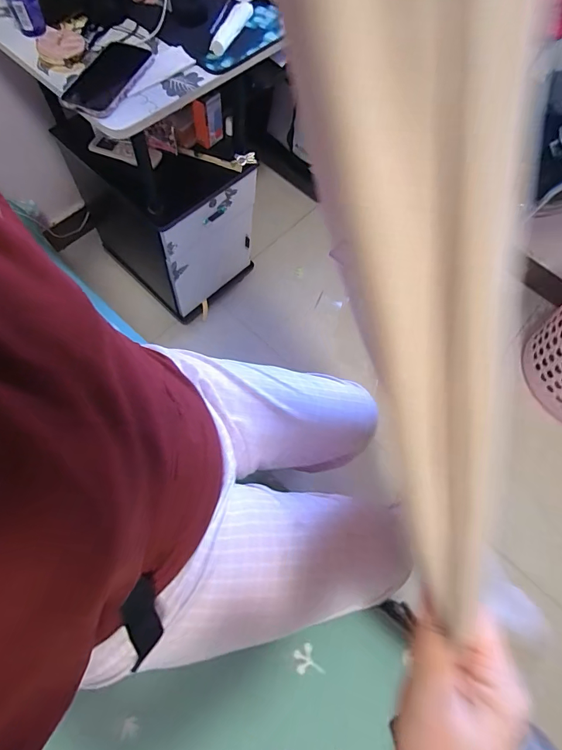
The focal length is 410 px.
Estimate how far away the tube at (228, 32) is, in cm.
70.0
